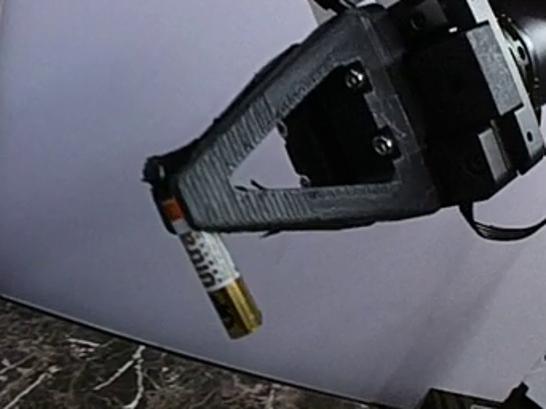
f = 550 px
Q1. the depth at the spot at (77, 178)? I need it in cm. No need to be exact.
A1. 70 cm.

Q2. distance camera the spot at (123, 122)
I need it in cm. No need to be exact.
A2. 68 cm.

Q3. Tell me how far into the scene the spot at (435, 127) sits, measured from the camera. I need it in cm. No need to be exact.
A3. 16 cm.

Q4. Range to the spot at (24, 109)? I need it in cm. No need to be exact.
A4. 68 cm.

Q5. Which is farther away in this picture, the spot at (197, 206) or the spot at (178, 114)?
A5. The spot at (178, 114).

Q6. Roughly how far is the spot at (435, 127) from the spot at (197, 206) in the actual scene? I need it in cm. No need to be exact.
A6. 8 cm.

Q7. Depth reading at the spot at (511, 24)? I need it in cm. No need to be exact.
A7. 20 cm.

